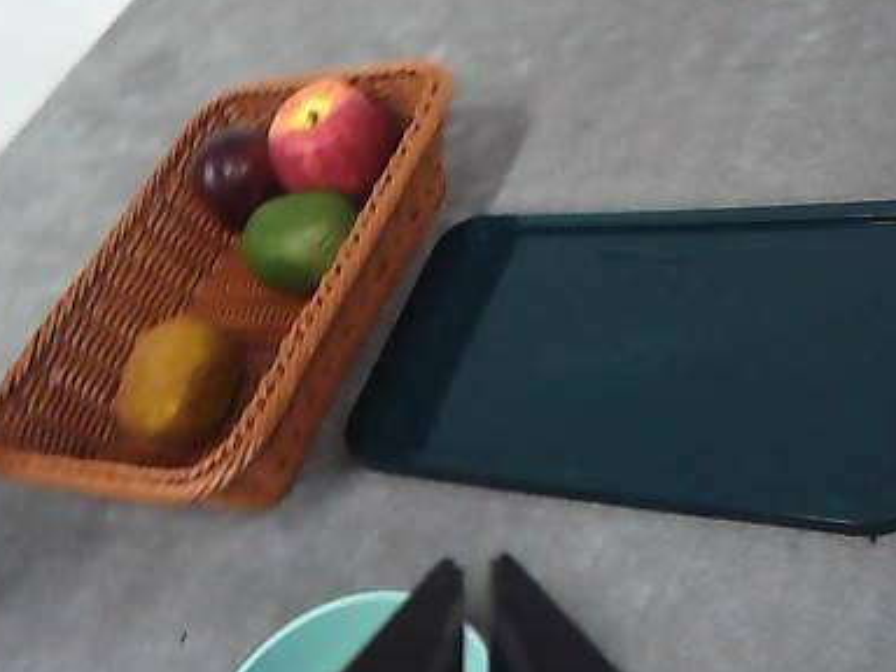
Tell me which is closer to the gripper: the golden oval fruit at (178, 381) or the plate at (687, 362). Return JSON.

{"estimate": "plate"}

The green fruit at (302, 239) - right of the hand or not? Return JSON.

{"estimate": false}

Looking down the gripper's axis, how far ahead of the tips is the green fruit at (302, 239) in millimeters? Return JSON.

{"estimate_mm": 426}

